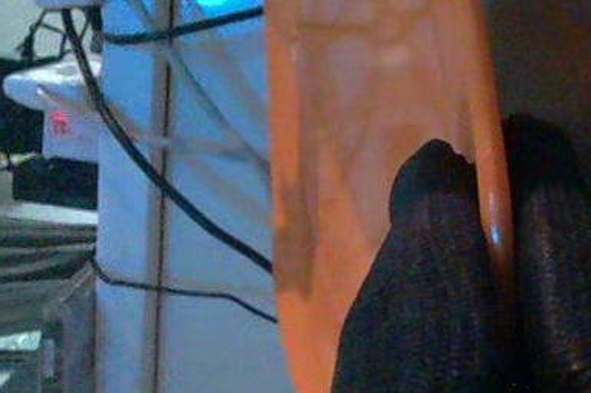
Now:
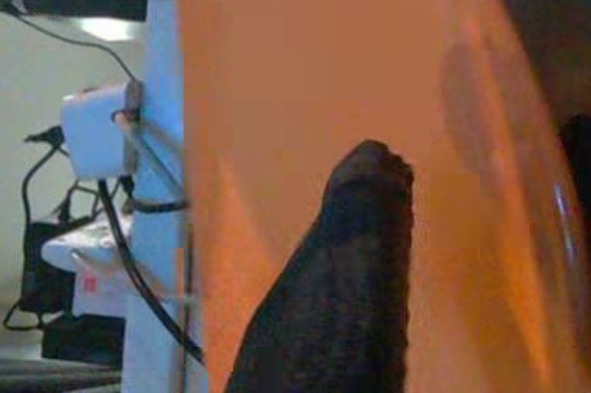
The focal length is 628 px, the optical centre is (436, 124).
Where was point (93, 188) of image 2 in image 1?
[59, 27]
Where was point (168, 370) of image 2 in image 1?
[146, 212]
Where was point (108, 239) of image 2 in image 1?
[76, 77]
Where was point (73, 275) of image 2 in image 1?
[40, 113]
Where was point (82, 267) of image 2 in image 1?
[50, 105]
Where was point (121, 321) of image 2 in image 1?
[94, 166]
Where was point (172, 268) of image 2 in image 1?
[147, 110]
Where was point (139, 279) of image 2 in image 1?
[112, 121]
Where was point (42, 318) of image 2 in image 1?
[10, 159]
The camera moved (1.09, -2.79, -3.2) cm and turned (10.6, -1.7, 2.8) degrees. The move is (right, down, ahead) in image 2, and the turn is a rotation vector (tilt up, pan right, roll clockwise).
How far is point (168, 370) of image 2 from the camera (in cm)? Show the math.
In image 1: (146, 212)
Lens distortion: small
With the camera's turn undone = (146, 212) rotated by (-10.6, 1.7, -2.8) degrees = (163, 347)
Parallax in y = 347 - 370 = -23 px
Pixels from centre = 347 - 124 = 223 px
Depth = (focal length * move down - pixels from centre * move ahead) / parallax = (628 * (-2.79) - 223 * (-3.2)) / (-23) = (-1752.12 - (-713.6)) / (-23) = -1038.52 / (-23) = 45.2 cm
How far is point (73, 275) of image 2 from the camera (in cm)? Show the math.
In image 1: (40, 113)
Lens distortion: small
With the camera's turn undone = (40, 113) rotated by (-10.6, 1.7, -2.8) degrees = (62, 248)
Parallax in y = 248 - 275 = -27 px
Pixels from centre = 248 - 124 = 124 px
Depth = (focal length * move down - pixels from centre * move ahead) / parallax = (628 * (-2.79) - 124 * (-3.2)) / (-27) = (-1752.12 - (-396.8)) / (-27) = -1355.32 / (-27) = 50.2 cm
